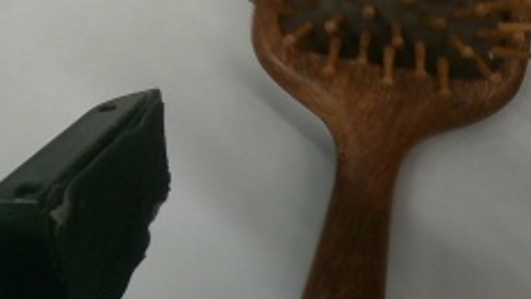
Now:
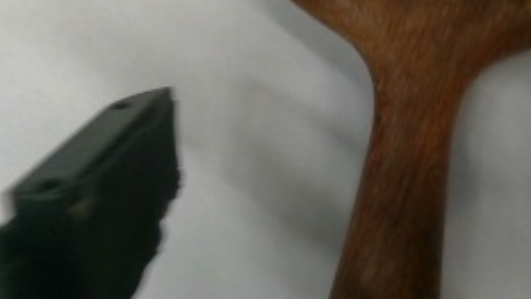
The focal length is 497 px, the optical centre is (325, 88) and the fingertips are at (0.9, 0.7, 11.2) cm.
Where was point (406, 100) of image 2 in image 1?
[358, 160]
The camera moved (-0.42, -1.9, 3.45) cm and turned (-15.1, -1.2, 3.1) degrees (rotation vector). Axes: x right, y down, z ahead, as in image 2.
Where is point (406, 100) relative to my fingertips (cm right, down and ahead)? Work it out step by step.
Same point in image 1: (358, 160)
Lens distortion: small
Without the rotation = (358, 160) rotated by (15.1, 1.2, -3.1) degrees = (369, 26)
Disparity in y = 26 - 100 = -74 px
Pixels from centre = 26 - 88 = -62 px
Depth = (focal length * move down - pixels from centre * move ahead) / disparity = (497 * (-1.9) - (-62) * 3.45) / (-74) = (-944.3 - (-213.9)) / (-74) = -730.4 / (-74) = 9.9 cm
Right of the camera = (x - centre x) * depth / focal length = (406 - 325) * 9.9 / 497 = 1.6 cm
Down from the camera = (y - centre y) * depth / focal length = (100 - 88) * 9.9 / 497 = 0.2 cm
From the fingertips = (right, down, depth) - fingertips = (1.6, 0.2, 9.9) - (0.9, 0.7, 11.2) = (0.7, -0.5, -1.3) cm
Between the fingers? yes
